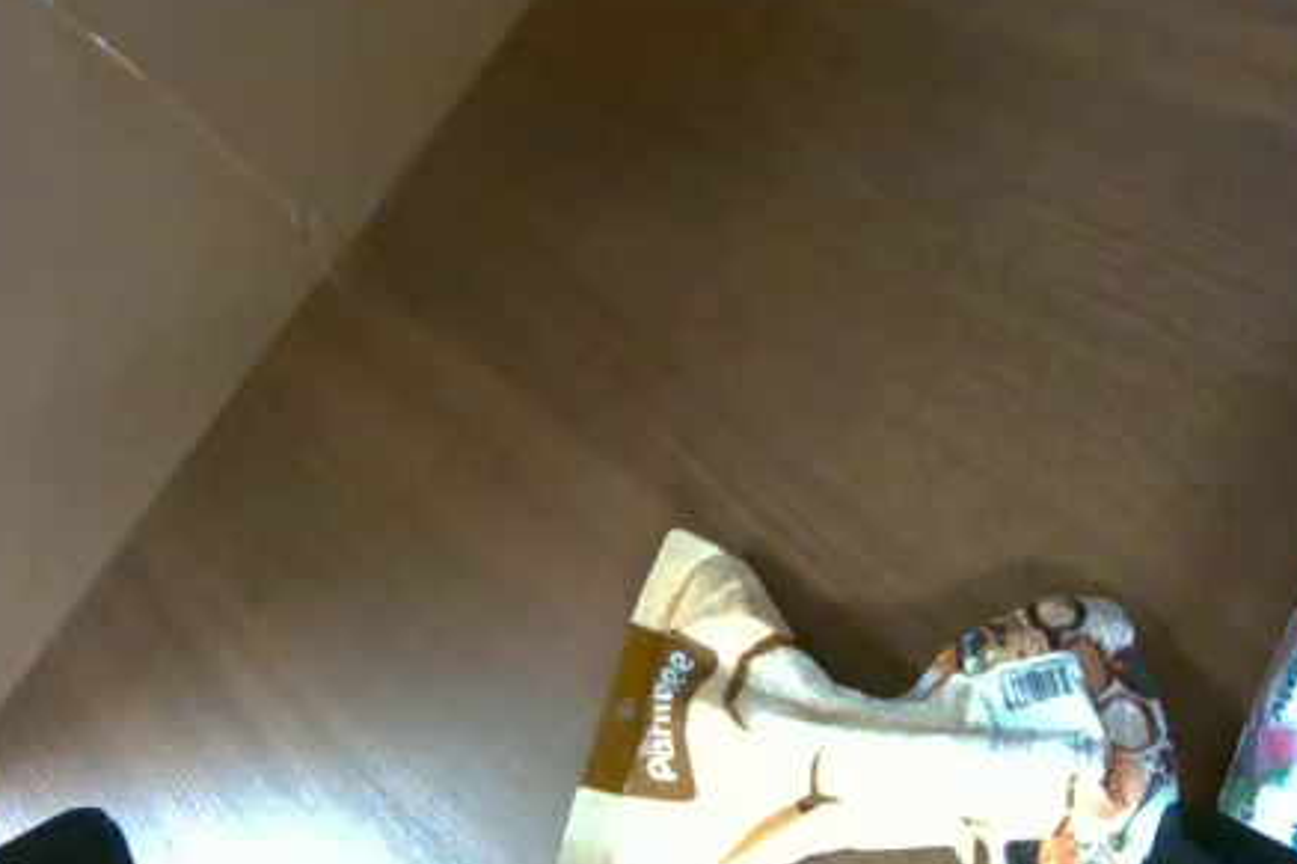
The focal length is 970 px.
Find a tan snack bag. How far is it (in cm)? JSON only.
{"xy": [761, 770], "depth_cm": 36.0}
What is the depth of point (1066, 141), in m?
0.434
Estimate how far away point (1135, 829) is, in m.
0.307
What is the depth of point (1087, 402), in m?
0.396
